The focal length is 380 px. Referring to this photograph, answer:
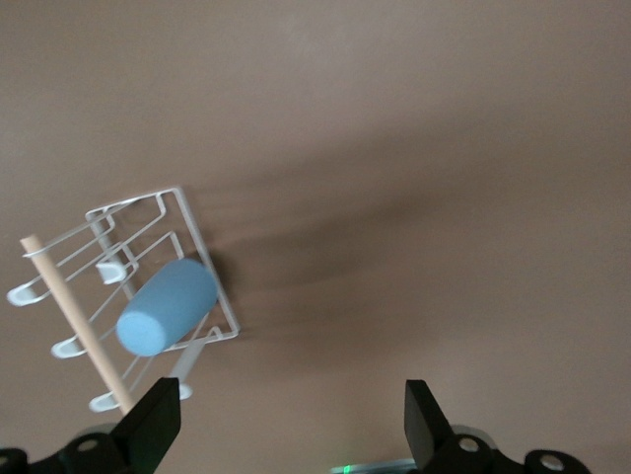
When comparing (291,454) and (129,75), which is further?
(291,454)

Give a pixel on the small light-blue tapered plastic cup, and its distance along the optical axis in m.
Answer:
[167,307], 0.402 m

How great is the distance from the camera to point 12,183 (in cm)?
49.3

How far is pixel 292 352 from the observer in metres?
0.566

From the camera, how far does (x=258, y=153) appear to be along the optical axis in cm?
45.6

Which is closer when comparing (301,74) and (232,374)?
(301,74)

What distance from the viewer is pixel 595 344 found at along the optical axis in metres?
0.525

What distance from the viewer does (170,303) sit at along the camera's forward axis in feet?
1.339

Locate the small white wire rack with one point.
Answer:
(188, 217)

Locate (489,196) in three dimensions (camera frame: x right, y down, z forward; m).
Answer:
(0.205, -0.054, 0.456)

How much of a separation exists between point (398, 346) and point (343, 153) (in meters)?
0.285

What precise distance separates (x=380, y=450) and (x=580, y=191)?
0.492 m

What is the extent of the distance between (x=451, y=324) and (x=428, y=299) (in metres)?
0.052

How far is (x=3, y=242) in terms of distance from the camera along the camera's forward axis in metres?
0.528

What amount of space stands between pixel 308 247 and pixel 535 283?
302mm

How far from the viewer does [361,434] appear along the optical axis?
2.031 feet

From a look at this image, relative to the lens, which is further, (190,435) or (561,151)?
(190,435)

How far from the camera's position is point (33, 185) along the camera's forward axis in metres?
0.492

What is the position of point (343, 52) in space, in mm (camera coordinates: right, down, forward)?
(27, -202, 407)
